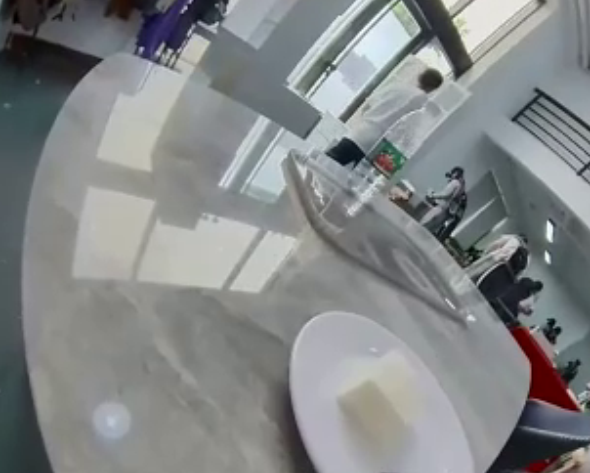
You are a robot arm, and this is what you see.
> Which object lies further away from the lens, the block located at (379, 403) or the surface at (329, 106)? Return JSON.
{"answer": "surface at (329, 106)"}
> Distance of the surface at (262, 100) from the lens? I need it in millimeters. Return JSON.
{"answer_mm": 1771}
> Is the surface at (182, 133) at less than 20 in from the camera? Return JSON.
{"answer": true}
